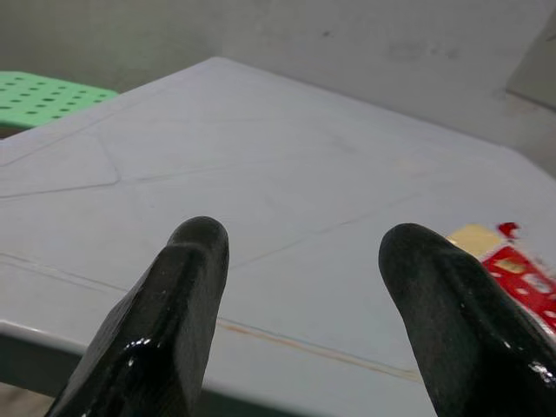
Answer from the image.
* **camera-to-surface at (536, 307) distance:** 0.251 m
* **estimated depth of the surface at (504, 116):** 0.878 m
* **closest to lens, the surface at (102, 32) or the surface at (305, 223):** the surface at (305, 223)
